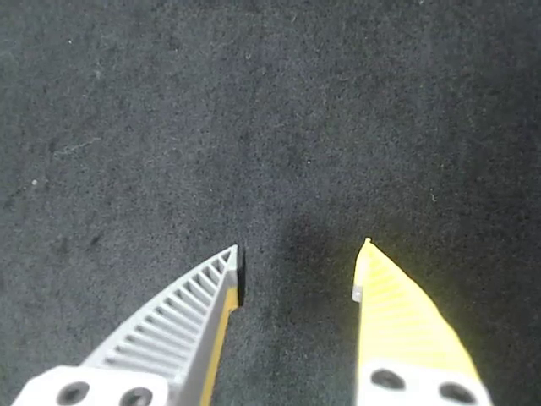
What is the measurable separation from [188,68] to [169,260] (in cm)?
7.7

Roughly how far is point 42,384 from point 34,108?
0.131 m

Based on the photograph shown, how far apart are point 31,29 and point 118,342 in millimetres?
149

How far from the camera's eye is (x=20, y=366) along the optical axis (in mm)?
157

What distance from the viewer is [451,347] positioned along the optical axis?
0.083 metres

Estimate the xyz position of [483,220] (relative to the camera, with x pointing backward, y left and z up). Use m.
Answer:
(-0.138, -0.080, -0.008)

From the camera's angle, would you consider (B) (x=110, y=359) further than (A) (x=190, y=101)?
No

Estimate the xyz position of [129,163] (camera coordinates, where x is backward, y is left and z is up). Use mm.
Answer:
(-157, 54, 14)

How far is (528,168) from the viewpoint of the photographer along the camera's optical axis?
13.8 cm

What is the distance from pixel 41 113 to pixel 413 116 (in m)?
0.151

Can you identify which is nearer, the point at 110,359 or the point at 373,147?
the point at 110,359

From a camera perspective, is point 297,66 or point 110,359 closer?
point 110,359

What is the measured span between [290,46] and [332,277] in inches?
3.57

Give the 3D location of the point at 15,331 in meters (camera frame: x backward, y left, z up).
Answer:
(-0.158, 0.101, -0.055)

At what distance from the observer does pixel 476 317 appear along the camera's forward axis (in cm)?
13.7

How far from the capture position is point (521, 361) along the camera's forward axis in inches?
5.28

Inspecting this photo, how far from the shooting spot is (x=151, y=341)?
0.086 meters

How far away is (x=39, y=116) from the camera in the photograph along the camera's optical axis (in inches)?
6.43

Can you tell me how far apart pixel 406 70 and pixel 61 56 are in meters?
0.141

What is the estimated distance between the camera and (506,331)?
0.135m

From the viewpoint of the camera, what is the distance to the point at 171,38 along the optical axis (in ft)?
0.519
